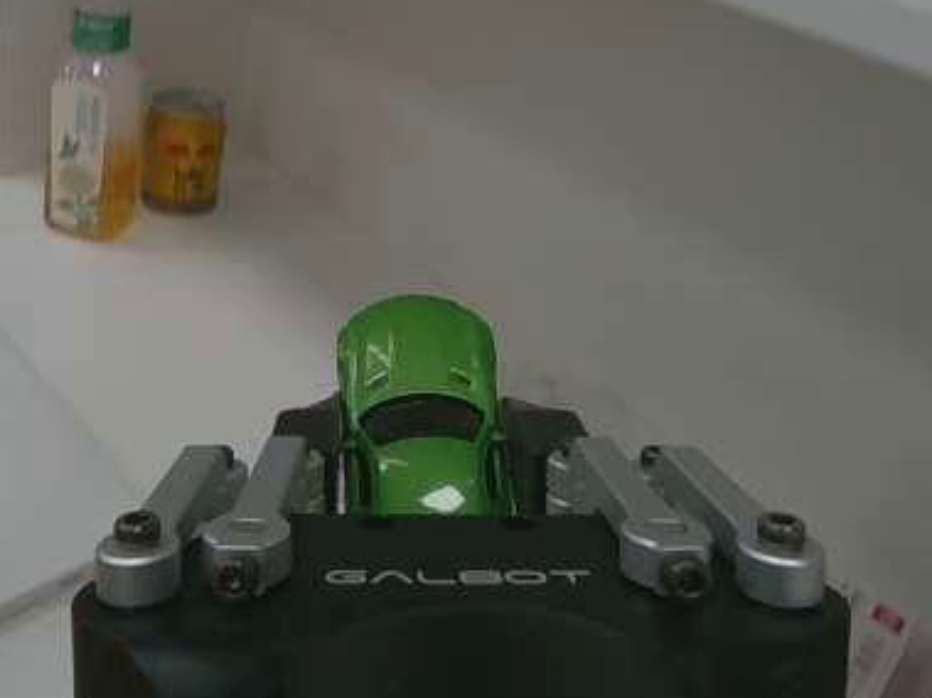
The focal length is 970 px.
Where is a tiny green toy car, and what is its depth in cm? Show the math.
Position in the image: (419, 357)
Opposite edges: (343, 413), (498, 401)
Apparent size = √((498 − 343)² + (413 − 401)²) = 155 px
Actual size ≈ 3.3 cm
Depth = focal length × actual size / apparent size = 970 × 3.3 / 155 = 20.7 cm
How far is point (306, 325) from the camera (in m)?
0.653
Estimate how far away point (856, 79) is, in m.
0.482
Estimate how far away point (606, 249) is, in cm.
61.0
